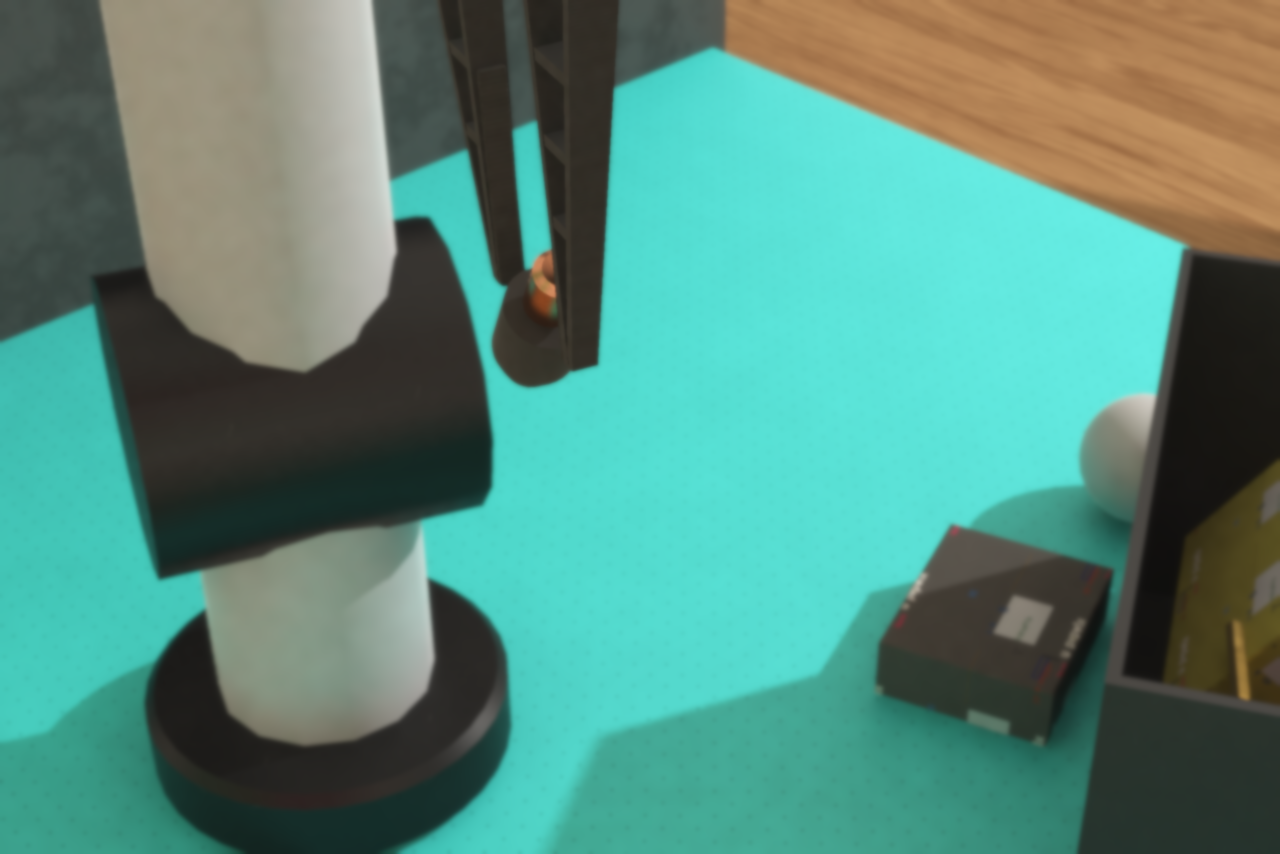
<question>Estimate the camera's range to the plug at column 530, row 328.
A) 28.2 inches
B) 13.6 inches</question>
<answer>B</answer>
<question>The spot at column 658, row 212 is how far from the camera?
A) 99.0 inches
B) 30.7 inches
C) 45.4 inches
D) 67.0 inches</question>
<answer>C</answer>
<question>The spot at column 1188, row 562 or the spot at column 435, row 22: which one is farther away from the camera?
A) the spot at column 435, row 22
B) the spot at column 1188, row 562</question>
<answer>A</answer>
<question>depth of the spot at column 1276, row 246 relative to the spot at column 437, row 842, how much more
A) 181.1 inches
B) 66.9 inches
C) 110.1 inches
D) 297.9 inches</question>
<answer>B</answer>
